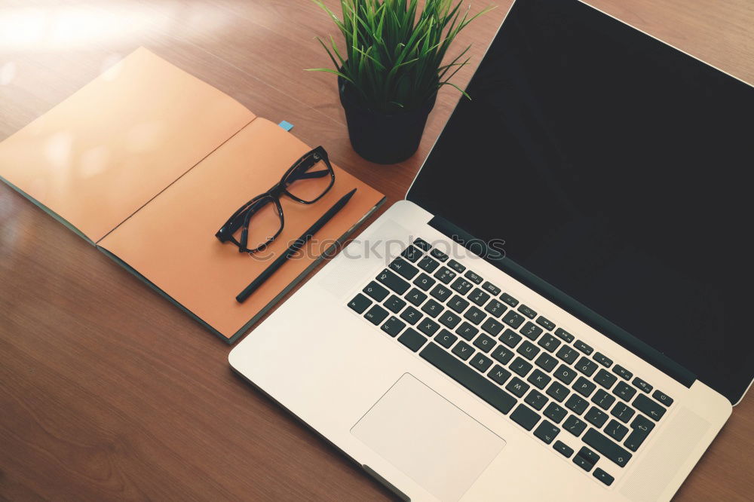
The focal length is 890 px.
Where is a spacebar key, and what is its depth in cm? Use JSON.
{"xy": [468, 378], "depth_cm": 71.4}
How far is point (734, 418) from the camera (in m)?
0.73
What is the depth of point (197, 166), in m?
0.83
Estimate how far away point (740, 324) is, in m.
0.70
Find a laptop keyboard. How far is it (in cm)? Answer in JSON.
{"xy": [513, 359], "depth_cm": 72.3}
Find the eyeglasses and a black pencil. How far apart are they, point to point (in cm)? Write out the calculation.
Eyeglasses: at (269, 202), depth ≈ 80.5 cm
Black pencil: at (295, 247), depth ≈ 78.5 cm
Gap across the image ≈ 4.8 cm
Depth gap = 80.5 - 78.5 = 2.0 cm
Total distance = sqrt(gap across the image^2 + depth gap^2) = sqrt(4.8^2 + 2.0^2) = 5.2 cm
